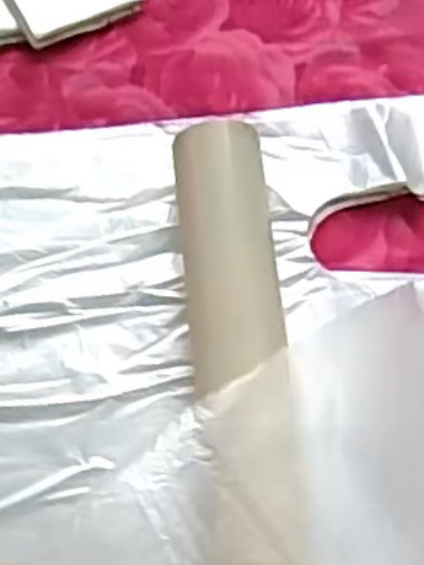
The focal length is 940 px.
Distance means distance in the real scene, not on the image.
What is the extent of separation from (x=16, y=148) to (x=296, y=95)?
13.7 centimetres

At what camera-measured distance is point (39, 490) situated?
1.232ft

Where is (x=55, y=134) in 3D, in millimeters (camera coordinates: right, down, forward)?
(-75, -71, 449)

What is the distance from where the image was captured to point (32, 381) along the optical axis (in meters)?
0.399

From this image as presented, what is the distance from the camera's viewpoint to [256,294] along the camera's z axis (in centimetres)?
38.2

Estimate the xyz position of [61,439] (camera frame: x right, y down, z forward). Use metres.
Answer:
(-0.063, 0.066, 0.387)

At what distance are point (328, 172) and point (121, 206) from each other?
0.096 metres

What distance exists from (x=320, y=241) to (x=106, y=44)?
14.6 cm

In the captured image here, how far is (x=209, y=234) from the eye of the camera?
1.302 feet

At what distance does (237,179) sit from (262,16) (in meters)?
0.114

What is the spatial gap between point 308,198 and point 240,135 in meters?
0.045

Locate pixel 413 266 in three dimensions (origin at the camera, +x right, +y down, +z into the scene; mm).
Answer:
(89, -7, 433)

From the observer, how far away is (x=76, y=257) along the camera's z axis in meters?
0.422

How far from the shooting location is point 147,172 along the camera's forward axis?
0.440m

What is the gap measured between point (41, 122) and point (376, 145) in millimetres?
158

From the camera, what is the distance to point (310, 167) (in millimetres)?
439

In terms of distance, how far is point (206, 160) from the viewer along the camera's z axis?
1.342ft

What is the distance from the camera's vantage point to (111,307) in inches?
16.31
